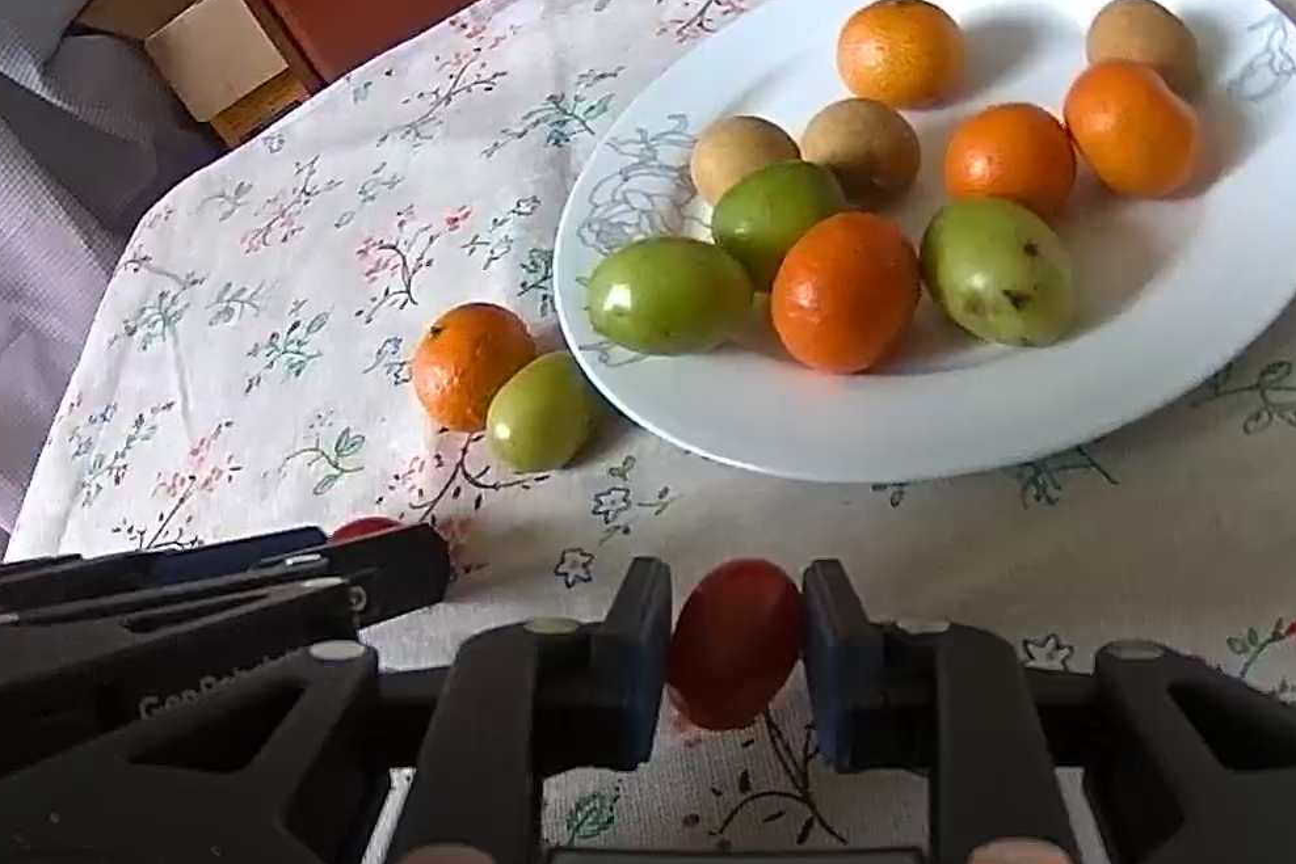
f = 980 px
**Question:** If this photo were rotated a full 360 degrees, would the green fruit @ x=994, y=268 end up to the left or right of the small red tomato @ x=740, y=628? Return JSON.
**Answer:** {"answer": "right"}

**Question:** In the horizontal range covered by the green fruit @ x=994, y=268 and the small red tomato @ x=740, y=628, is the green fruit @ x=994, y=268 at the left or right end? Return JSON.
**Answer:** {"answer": "right"}

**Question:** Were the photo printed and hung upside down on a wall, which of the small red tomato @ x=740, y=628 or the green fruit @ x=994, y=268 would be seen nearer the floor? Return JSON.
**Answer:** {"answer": "the green fruit"}

